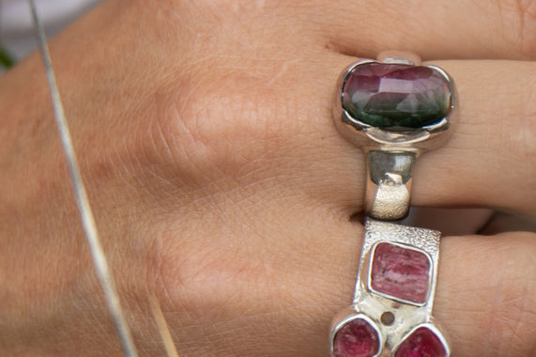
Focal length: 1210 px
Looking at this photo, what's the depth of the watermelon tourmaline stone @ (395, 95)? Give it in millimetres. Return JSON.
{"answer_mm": 160}
